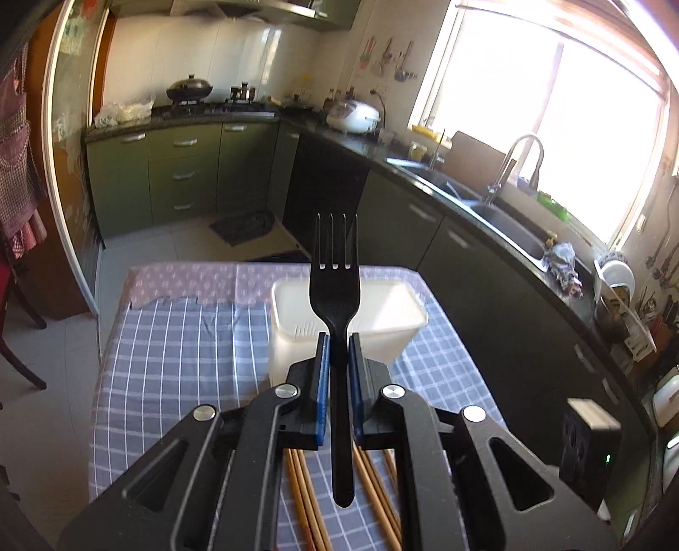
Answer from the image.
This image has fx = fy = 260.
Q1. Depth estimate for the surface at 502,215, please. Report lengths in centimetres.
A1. The surface at 502,215 sits about 100.7 centimetres away.

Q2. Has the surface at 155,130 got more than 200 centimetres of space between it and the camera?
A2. Nope.

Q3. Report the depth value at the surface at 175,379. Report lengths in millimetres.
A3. Its depth is about 269 millimetres.

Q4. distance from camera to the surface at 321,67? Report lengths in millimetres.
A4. About 1653 millimetres.

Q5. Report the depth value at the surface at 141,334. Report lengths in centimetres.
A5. Its depth is about 29.6 centimetres.

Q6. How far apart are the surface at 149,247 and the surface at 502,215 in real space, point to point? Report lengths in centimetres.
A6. Best guess: 203.2 centimetres.

